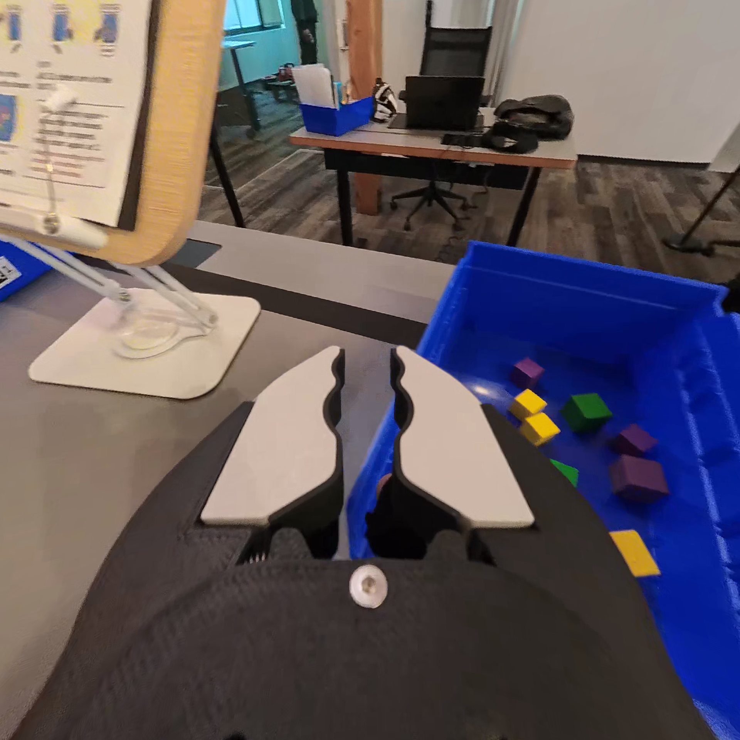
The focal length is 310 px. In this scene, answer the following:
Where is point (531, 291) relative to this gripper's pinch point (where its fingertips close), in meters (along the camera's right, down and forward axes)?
(0.167, -0.072, 0.175)

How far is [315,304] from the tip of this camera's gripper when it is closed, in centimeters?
29.4

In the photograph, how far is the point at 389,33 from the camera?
3066 mm

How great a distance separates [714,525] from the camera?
0.626 feet

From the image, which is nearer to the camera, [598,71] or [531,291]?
[531,291]

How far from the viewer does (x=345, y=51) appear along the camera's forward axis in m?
3.081

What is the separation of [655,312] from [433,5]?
3778 millimetres

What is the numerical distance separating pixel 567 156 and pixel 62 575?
166.4cm

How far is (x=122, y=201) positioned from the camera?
19.8cm

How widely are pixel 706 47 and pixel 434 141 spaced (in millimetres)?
3409

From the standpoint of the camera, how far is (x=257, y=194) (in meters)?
3.061

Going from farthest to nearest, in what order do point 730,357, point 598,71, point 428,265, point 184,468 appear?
point 598,71 > point 428,265 > point 730,357 > point 184,468

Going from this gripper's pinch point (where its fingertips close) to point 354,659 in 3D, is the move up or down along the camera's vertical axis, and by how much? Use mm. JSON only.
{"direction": "down", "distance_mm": 48}

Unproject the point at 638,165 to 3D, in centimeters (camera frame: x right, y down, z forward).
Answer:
(288.5, -219.8, 333.7)

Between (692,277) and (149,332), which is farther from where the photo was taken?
(692,277)

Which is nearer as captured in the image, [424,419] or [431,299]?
[424,419]

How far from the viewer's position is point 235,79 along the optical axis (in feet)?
15.162

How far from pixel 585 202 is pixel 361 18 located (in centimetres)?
229.9

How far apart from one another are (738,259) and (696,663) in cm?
328.7

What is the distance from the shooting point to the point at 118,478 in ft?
0.882

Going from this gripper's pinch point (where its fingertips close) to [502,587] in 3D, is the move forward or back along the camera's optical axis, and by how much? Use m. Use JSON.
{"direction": "back", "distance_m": 0.095}

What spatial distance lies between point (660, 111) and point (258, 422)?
4779 mm

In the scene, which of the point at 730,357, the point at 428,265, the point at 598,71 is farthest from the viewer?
the point at 598,71

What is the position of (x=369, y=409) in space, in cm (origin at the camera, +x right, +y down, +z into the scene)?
(-0.1, 4.0, 30.9)

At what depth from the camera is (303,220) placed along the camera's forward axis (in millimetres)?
2702

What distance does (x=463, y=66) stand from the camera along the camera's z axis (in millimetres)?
2161

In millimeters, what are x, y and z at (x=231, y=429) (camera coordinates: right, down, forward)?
(-37, 16, 84)
